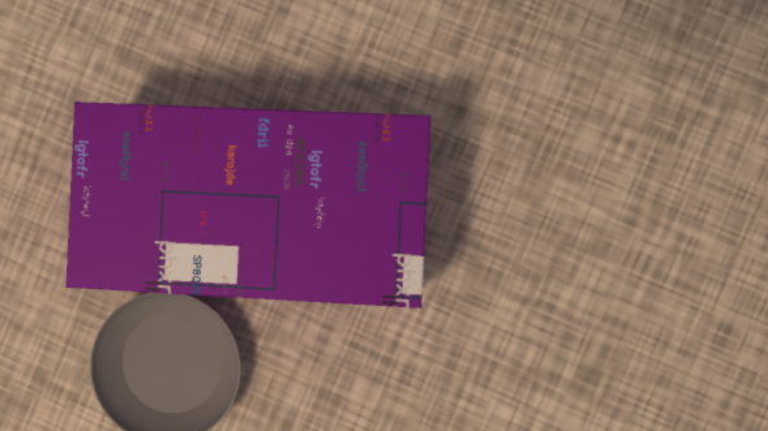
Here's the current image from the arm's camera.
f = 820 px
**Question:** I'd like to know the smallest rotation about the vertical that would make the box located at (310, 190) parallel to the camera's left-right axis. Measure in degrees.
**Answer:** roughly 3°

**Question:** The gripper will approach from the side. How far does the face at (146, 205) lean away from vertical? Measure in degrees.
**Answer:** roughly 90°

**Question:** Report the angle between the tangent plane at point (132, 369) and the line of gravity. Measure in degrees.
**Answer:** roughly 90°

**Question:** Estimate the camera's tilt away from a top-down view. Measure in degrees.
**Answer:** roughly 0°

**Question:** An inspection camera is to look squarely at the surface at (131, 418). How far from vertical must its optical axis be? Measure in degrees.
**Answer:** roughly 52°

